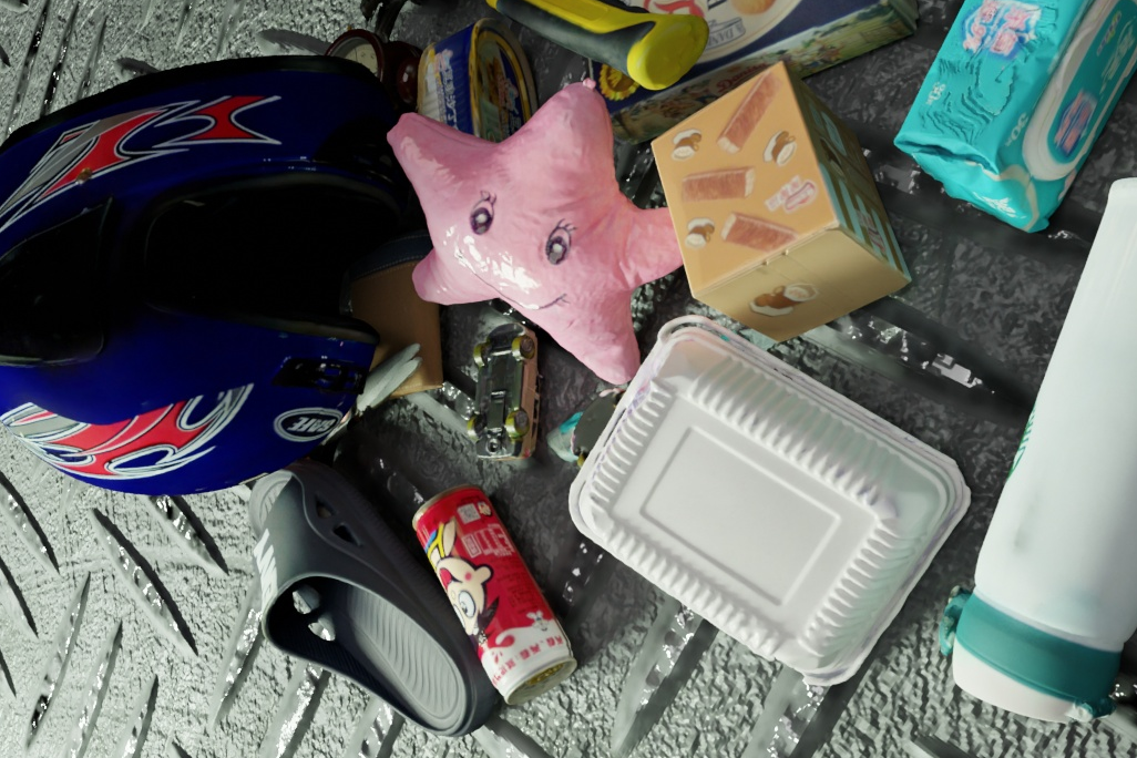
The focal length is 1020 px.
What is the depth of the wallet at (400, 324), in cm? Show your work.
Edge pixels: (384, 244), (403, 396)
True span ≈ 11.2 cm
Span in pixels = √((403 - 384)² + (396 - 244)²) = 153 px
Depth = focal length · true span / span in pixels = 1020 · 11.2 / 153 = 74.7 cm
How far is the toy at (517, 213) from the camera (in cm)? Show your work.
Edge pixels: (591, 81), (593, 373)
True span ≈ 16.7 cm
Span in pixels = √((593 - 591)² + (373 - 81)²) = 292 px
Depth = focal length · true span / span in pixels = 1020 · 16.7 / 292 = 58.3 cm
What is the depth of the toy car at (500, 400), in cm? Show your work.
Edge pixels: (508, 323), (503, 460)
True span ≈ 9.0 cm
Span in pixels = √((508 - 503)² + (460 - 323)²) = 137 px
Depth = focal length · true span / span in pixels = 1020 · 9.0 / 137 = 67.0 cm
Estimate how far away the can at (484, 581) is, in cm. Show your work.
Edge pixels: (435, 495), (546, 690)
True span ≈ 14.2 cm
Span in pixels = √((546 - 435)² + (690 - 495)²) = 224 px
Depth = focal length · true span / span in pixels = 1020 · 14.2 / 224 = 64.7 cm
